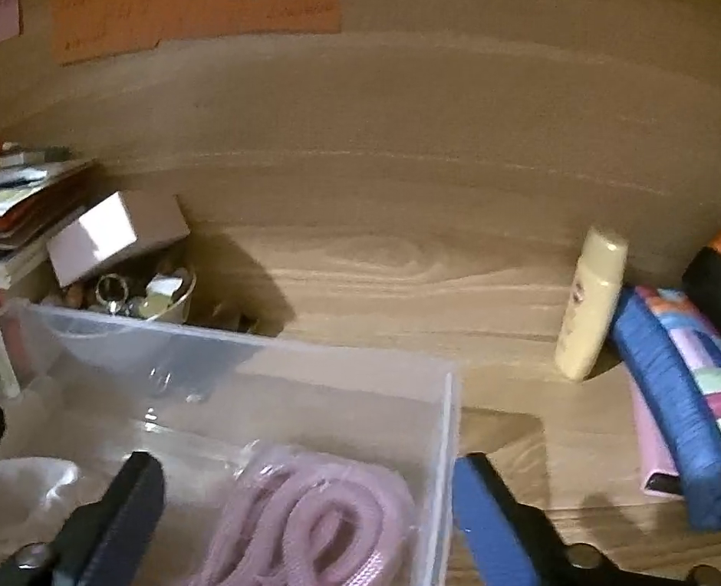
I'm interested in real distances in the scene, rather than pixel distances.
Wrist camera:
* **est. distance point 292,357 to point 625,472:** 20.3 cm.
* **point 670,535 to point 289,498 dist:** 20.5 cm.
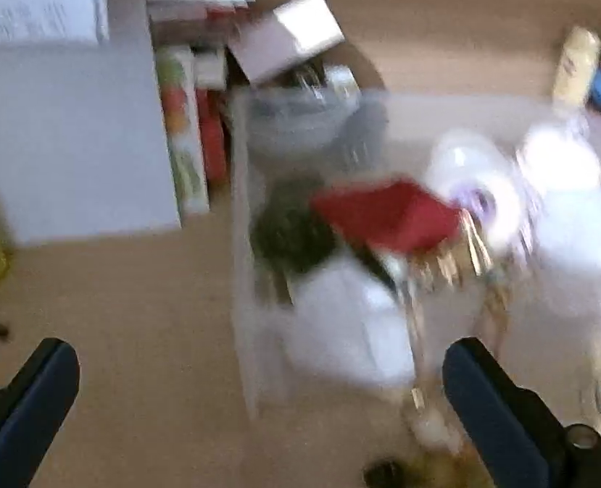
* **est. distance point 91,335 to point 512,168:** 24.5 cm.
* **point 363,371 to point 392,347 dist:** 2.2 cm.
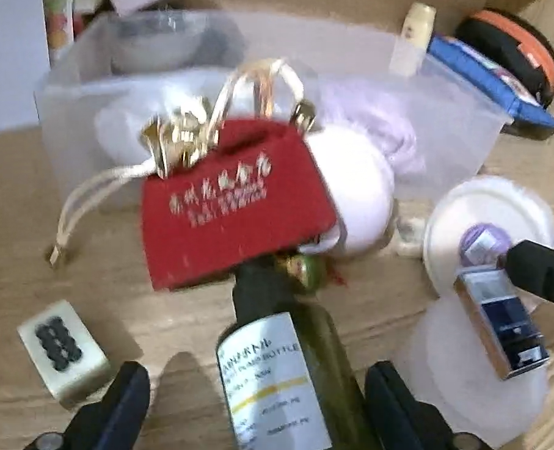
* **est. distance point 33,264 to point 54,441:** 12.1 cm.
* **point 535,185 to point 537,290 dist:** 24.4 cm.
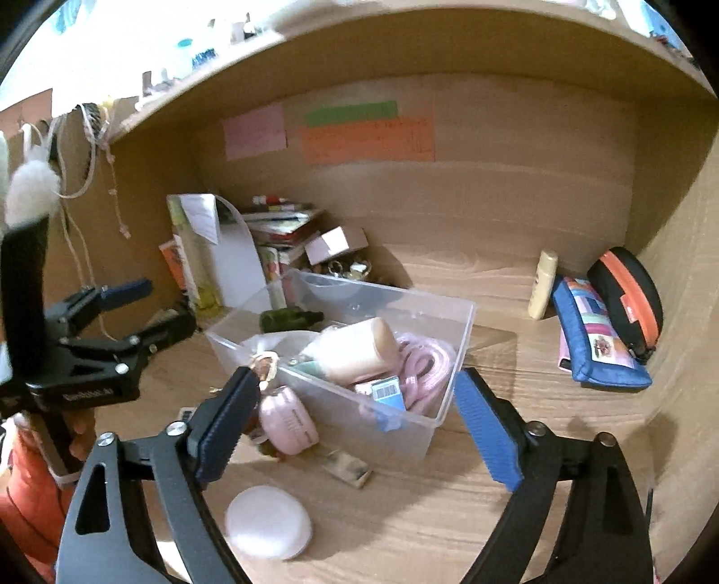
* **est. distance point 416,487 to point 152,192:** 59.1 cm.
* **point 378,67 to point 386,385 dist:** 37.2 cm.
